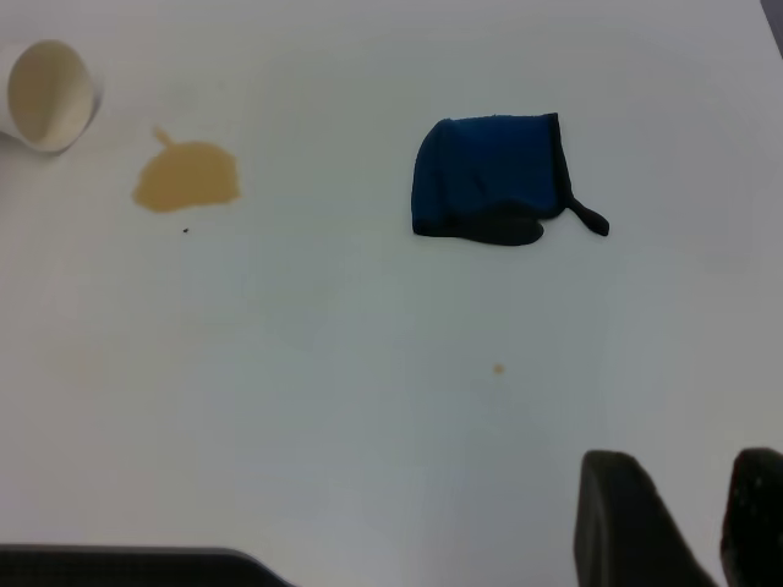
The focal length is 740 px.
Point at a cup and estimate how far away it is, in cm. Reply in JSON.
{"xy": [47, 88], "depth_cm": 62.7}
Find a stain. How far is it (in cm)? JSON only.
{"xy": [191, 174], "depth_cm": 61.6}
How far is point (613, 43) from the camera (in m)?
0.687
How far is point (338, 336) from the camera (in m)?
0.532
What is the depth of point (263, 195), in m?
0.603
